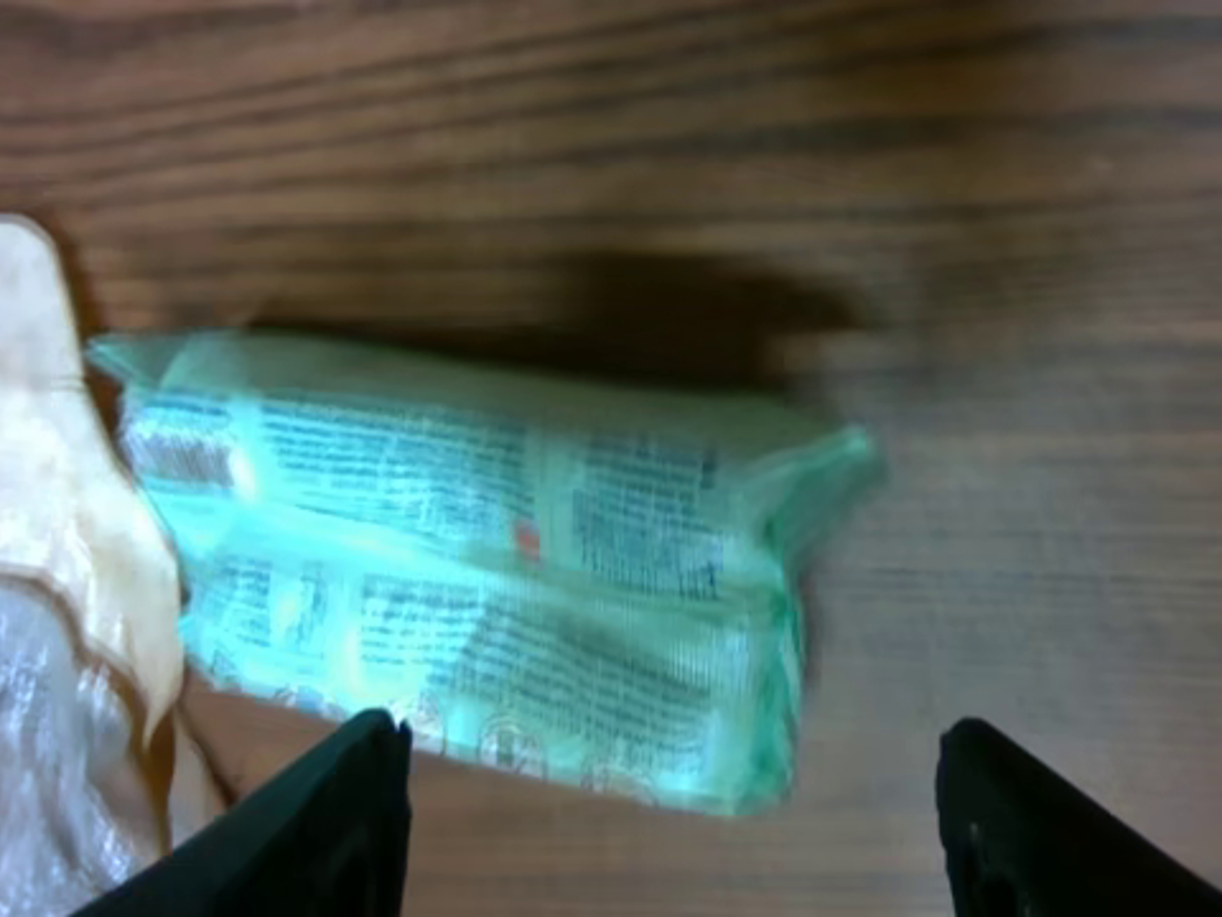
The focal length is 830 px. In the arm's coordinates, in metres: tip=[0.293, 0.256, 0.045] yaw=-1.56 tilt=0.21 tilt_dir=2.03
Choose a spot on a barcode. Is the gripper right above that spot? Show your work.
Barcode: pixel (169, 457)
Spot straight below the gripper: (724, 631)
Error right in the picture ≈ -0.087 m
Error up in the picture ≈ 0.015 m
Picture right, in the arm's axes = (cos(yaw), sin(yaw)) = (cos(-1.56), sin(-1.56)) = (0.011, -1.000)
Picture up, in the arm's axes = (-sin(yaw), cos(yaw)) = (1.000, 0.011)
Move = error right × picture right + error up × picture up = -0.087 × (0.011, -1.000) + 0.015 × (1.000, 0.011) = (0.014, 0.087) m
Target = tip + move = (0.293, 0.256) + (0.014, 0.087) = (0.307, 0.343) m
Distance to move = √(0.014² + 0.087²) = 0.088 m
Lined up (within 0.02 m)? 0.088 ≥ 0.02, so no
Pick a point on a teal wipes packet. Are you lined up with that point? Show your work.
Teal wipes packet: pixel (490, 546)
Spot straight below the gripper: (724, 631)
Error right in the picture ≈ -0.036 m
Error up in the picture ≈ 0.005 m
Picture right, in the arm's axes = (cos(yaw), sin(yaw)) = (cos(-1.56), sin(-1.56)) = (0.011, -1.000)
Picture up, in the arm's axes = (-sin(yaw), cos(yaw)) = (1.000, 0.011)
Move = error right × picture right + error up × picture up = -0.036 × (0.011, -1.000) + 0.005 × (1.000, 0.011) = (0.005, 0.036) m
Target = tip + move = (0.293, 0.256) + (0.005, 0.036) = (0.298, 0.292) m
Distance to move = √(0.005² + 0.036²) = 0.036 m
Lined up (within 0.02 m)? 0.036 ≥ 0.02, so no
